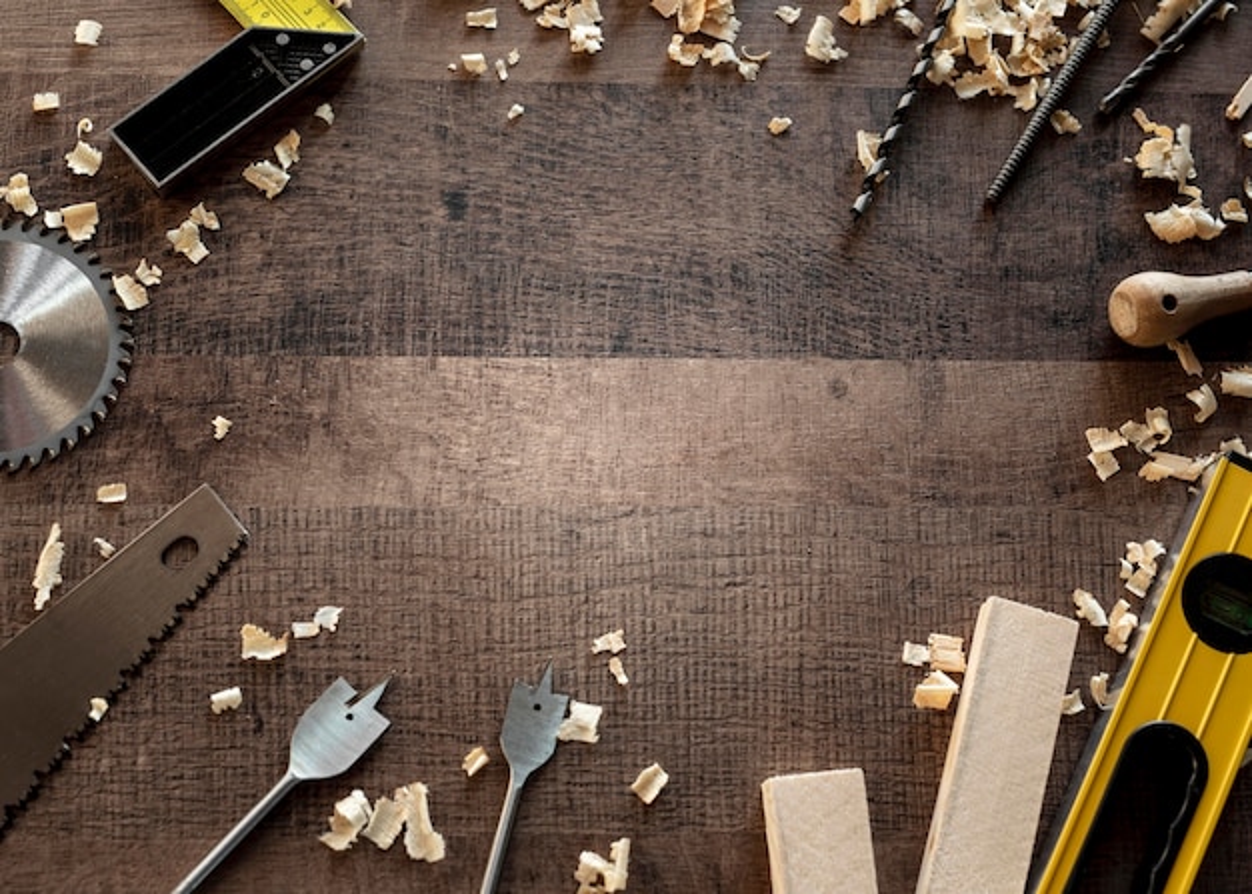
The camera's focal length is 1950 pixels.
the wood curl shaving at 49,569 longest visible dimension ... 2.0 in
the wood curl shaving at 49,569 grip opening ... 0.6 in
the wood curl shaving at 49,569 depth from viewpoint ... 45.2 in
